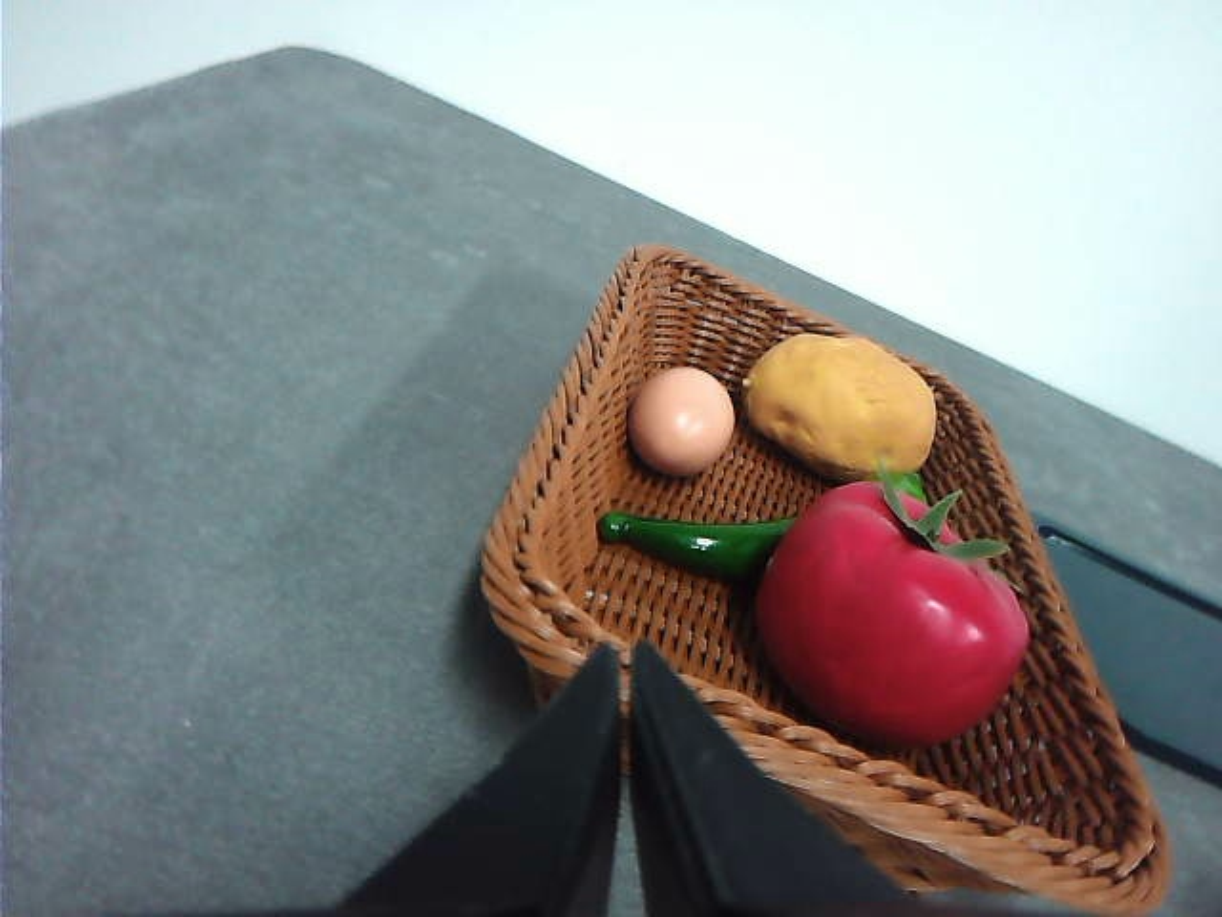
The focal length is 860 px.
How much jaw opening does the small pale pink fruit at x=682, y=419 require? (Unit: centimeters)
4.1
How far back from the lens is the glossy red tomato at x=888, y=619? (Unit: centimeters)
24.9
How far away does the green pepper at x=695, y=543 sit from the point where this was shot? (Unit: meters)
0.310
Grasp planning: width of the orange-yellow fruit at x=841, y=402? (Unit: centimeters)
8.8
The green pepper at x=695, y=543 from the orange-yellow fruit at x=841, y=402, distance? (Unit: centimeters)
11.6
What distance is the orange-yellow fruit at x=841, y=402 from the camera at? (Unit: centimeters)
38.3
